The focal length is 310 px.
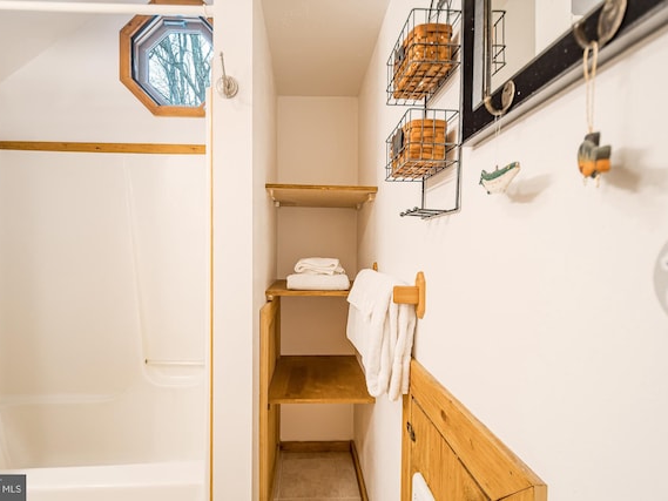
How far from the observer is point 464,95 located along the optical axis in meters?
0.63

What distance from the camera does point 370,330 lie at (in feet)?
3.27

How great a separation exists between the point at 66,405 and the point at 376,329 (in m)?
1.94

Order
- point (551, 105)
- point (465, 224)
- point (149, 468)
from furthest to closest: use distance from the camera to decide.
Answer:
1. point (149, 468)
2. point (465, 224)
3. point (551, 105)

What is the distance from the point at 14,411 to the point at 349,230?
2.17m

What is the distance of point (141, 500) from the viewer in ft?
3.52

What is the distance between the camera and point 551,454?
434mm

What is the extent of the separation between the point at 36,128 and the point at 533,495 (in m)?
2.54

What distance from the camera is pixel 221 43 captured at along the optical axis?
1060mm

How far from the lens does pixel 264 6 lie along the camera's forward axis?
1225 mm

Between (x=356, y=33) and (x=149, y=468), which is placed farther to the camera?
(x=356, y=33)

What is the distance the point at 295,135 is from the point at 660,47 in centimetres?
179

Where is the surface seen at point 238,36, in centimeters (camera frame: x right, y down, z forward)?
(-33, -74, 107)

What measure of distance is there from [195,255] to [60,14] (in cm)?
145

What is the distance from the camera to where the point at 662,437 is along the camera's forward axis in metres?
0.30

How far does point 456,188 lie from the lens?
2.31ft

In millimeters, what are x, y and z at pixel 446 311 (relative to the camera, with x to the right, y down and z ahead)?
(263, 144, 743)

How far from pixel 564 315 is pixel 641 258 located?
0.39 ft

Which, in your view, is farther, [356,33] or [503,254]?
[356,33]

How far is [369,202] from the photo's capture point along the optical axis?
62.6 inches

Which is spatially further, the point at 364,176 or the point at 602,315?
the point at 364,176

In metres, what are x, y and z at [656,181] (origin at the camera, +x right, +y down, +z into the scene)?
(0.30, -0.06, 0.30)

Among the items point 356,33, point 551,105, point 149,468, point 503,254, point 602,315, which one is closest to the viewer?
point 602,315
